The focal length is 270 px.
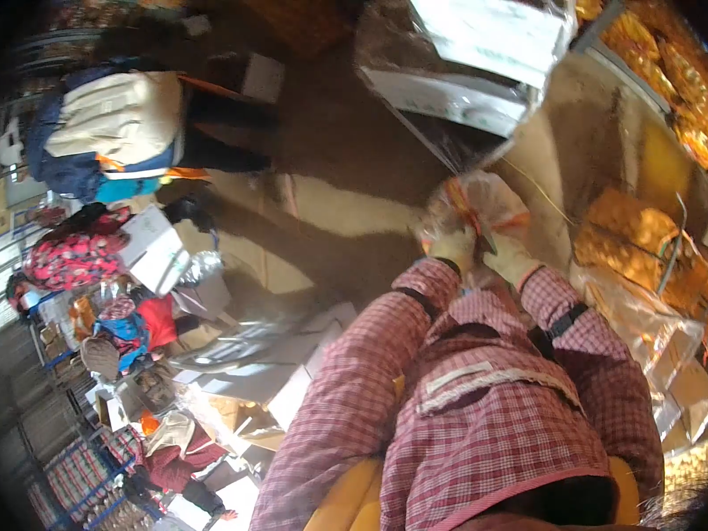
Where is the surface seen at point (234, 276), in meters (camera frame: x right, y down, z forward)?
(-0.758, 0.066, 1.614)

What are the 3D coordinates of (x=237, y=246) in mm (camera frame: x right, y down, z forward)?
(-716, -118, 1563)

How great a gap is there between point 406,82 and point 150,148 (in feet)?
2.275

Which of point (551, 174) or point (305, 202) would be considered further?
point (305, 202)

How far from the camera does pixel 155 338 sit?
1.407 meters

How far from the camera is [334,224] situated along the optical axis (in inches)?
49.88

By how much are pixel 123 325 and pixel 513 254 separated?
1.767 metres

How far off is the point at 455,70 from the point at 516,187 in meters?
0.630

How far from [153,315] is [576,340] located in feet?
6.716

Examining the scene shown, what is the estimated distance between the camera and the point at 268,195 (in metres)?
1.370

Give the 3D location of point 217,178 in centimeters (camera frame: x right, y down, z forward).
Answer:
(-84.4, -54.0, 146.6)

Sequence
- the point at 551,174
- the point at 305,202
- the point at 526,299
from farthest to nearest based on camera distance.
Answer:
1. the point at 305,202
2. the point at 551,174
3. the point at 526,299

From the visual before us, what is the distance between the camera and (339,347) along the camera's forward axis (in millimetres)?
313

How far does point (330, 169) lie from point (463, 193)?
0.785 m

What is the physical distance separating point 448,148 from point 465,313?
0.516 metres

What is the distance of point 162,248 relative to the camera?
996 millimetres

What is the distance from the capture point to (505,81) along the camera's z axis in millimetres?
419

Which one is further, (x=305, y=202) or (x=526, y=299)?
(x=305, y=202)

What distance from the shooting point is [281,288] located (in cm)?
150.4

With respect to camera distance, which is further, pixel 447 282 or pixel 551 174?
pixel 551 174

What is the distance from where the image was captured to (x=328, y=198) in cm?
125.5

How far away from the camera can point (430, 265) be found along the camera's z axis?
440 mm

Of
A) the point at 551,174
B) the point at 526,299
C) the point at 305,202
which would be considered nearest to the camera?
the point at 526,299
